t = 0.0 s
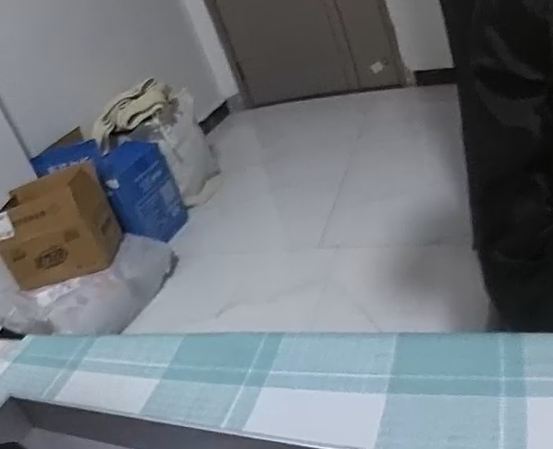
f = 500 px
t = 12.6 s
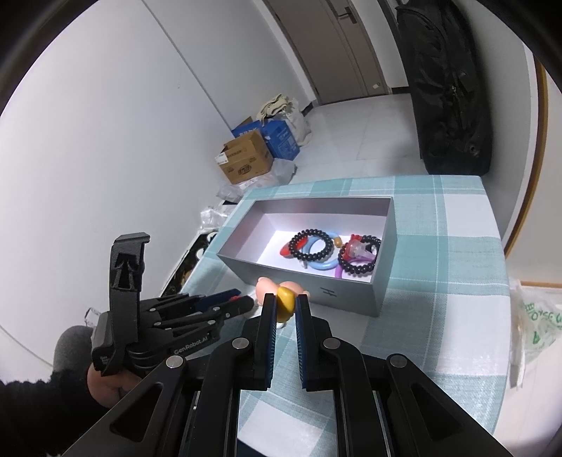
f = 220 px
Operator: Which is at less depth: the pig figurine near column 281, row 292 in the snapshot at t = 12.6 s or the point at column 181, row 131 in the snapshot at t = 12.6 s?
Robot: the pig figurine near column 281, row 292 in the snapshot at t = 12.6 s
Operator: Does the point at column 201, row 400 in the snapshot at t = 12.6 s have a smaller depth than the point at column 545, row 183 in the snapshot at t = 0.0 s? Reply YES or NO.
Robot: YES
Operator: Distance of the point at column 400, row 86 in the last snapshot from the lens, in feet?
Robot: about 5.2 ft
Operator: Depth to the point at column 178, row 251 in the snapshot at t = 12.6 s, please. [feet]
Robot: about 3.5 ft
